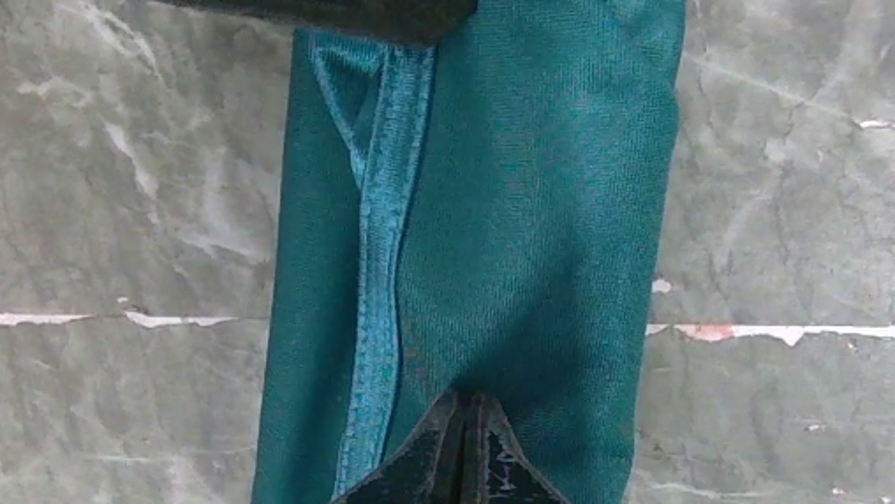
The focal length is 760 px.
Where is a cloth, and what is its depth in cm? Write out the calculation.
Position in the image: (480, 148)
Edge pixels: (282, 193), (659, 228)
Size in pixels = sqrt((659 - 282)**2 + (228 - 193)**2) = 379 px
True size ~ 7.3 cm
Distance from the camera = focal length * true size / size in pixels = 760 * 7.3 / 379 = 14.6 cm
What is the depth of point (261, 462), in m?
0.167
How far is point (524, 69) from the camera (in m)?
0.131
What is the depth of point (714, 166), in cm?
13.9
